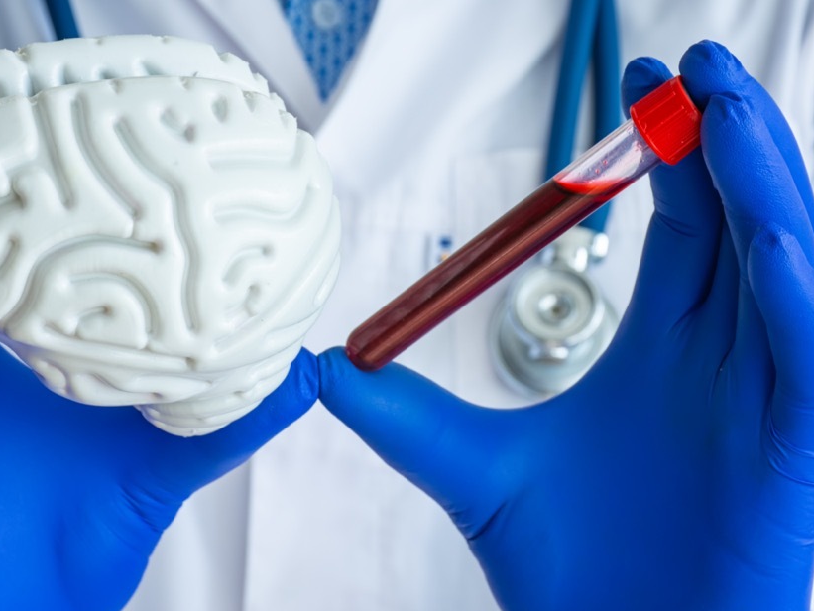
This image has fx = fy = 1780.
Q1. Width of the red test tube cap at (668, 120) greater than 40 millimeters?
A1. No.

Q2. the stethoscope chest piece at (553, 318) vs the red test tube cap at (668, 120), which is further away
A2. stethoscope chest piece

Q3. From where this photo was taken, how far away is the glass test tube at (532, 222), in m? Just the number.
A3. 0.460

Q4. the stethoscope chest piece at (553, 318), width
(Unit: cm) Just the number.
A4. 3.6

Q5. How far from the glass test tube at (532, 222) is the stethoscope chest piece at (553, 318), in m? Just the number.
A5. 0.107

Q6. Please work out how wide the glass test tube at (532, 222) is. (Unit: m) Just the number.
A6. 0.013

